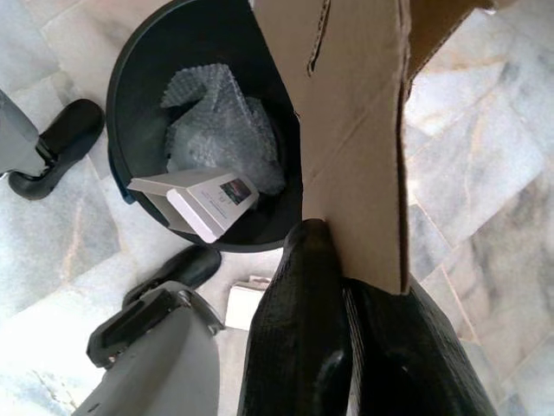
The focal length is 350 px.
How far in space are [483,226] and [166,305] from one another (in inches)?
28.81

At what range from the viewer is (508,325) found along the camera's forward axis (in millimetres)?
797

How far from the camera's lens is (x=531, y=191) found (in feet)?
2.625

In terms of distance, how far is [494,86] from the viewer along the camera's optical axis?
2.556ft

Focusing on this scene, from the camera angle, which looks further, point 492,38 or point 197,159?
point 492,38

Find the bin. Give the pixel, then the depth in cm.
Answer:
[138,78], 39.6 cm

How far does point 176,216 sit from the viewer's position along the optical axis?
355mm

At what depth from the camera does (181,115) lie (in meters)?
0.578

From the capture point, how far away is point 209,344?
0.936ft

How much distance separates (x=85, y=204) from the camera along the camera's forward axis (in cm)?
61.8

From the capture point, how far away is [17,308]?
60.5 cm

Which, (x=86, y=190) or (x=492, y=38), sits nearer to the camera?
(x=86, y=190)

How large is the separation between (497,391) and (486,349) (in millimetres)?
103

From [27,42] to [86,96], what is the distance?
130 millimetres

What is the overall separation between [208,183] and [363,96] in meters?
0.345

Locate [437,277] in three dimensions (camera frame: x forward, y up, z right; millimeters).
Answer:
(757, -150, 348)

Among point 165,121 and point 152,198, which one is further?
point 165,121

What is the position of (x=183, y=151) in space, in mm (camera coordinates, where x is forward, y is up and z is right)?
(604, 97, -158)

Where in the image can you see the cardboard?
(363, 131)
